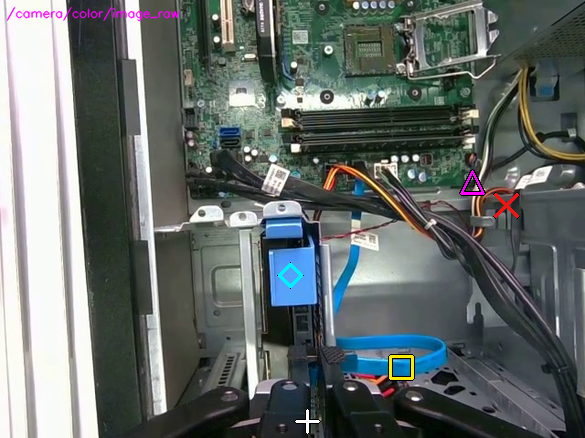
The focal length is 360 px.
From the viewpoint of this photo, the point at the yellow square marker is 16.2 centimetres away.
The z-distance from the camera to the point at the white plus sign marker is 9.4 centimetres.
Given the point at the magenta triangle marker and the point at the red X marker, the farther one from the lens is the point at the magenta triangle marker.
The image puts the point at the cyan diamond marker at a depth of 16.7 centimetres.
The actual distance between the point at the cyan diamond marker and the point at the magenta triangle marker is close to 22.0 centimetres.
